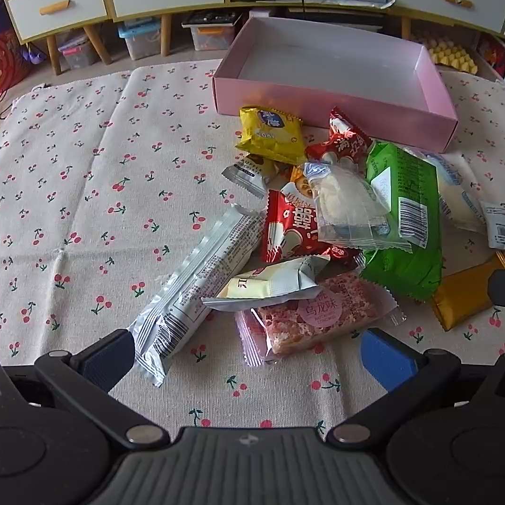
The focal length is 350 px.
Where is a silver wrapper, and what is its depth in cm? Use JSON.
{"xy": [198, 278], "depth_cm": 21.7}
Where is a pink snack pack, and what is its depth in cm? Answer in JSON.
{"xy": [316, 318], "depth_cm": 20.5}
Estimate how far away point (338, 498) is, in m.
0.043
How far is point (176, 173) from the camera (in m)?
0.309
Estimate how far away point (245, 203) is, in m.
0.286
